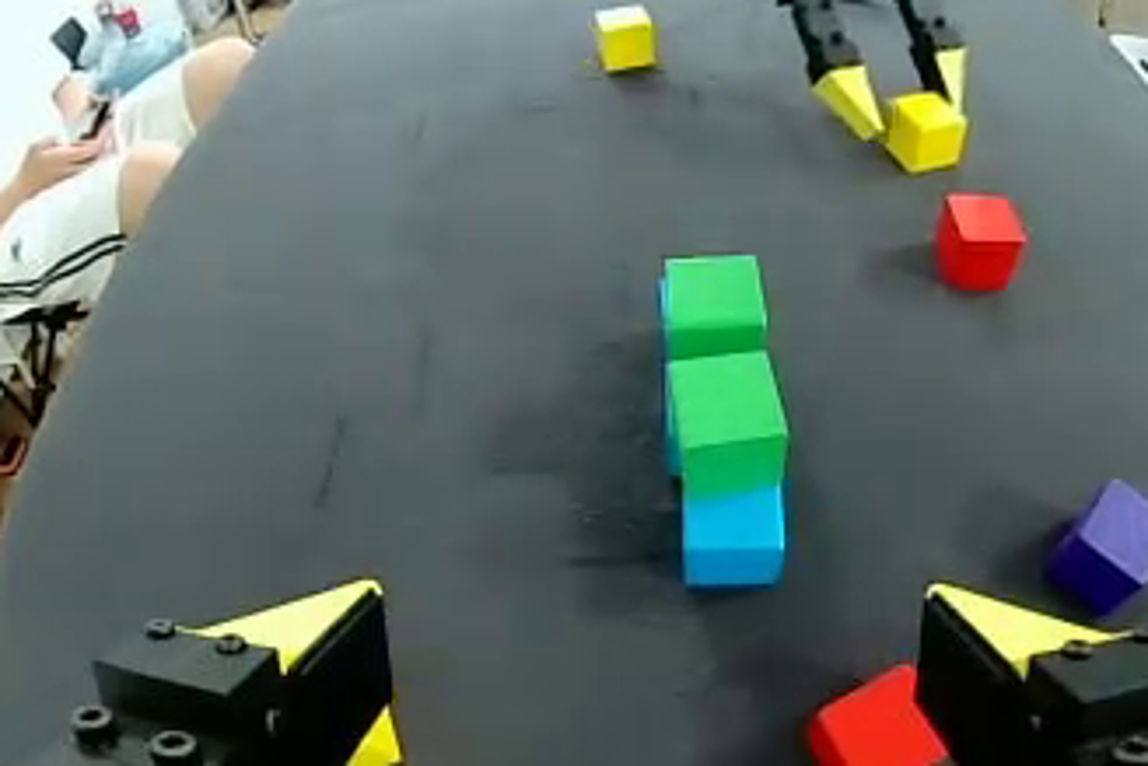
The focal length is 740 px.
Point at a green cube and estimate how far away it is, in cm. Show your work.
Position in the image: (729, 424)
Endpoints: (722, 359), (736, 491)
Apparent span = sqrt((736 - 722)^2 + (491 - 359)^2) = 133 px
Real span ≈ 3.9 cm
Distance = focal length * real span / apparent span = 740 * 3.9 / 133 = 21.7 cm
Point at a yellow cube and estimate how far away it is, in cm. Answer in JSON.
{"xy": [922, 138], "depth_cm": 34.8}
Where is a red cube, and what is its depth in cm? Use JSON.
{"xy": [978, 239], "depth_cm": 28.8}
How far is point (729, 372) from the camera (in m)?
0.215
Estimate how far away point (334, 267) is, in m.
0.339
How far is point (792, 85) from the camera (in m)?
0.422
